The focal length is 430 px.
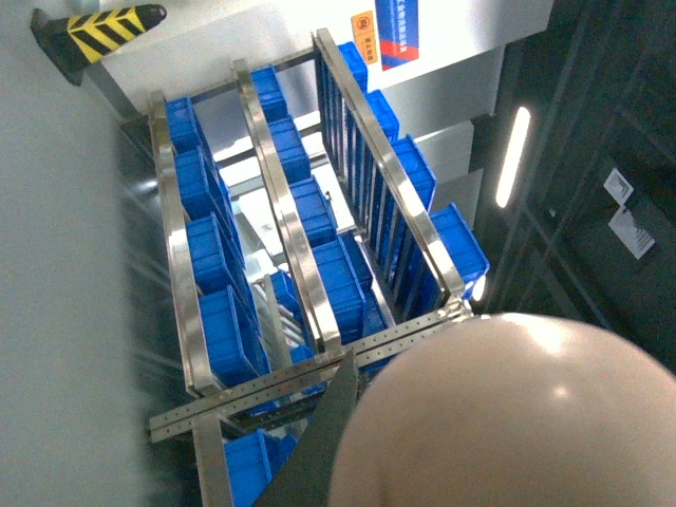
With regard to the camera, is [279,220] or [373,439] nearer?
[373,439]

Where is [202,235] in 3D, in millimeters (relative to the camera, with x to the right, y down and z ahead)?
(-720, -152, 2073)

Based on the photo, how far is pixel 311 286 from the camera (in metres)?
1.803

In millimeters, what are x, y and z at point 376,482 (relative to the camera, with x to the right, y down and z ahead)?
(5, 37, 71)

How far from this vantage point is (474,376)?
7.3 cm

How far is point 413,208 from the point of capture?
6.336 feet

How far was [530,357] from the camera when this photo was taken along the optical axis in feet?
0.239

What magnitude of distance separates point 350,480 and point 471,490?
0.023 metres

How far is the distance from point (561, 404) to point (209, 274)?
2018mm

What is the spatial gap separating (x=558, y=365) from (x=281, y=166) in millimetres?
2183

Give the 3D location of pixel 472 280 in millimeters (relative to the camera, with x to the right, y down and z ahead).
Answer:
(527, 62, 1799)

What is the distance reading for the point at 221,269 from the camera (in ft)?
6.468

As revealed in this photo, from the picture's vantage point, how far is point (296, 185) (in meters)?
2.161

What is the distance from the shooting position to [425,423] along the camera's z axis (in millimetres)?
71

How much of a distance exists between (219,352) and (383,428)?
182.9 centimetres

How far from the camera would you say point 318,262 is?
6.286 ft

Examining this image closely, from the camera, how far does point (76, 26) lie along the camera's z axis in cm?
214.1

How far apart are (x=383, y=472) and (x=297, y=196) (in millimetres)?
2099

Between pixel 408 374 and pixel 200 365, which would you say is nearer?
pixel 408 374

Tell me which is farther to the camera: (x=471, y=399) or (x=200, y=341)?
(x=200, y=341)

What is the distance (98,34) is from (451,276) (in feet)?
7.162
